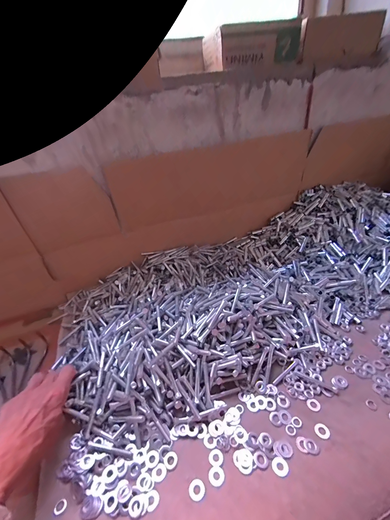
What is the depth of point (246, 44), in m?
0.471
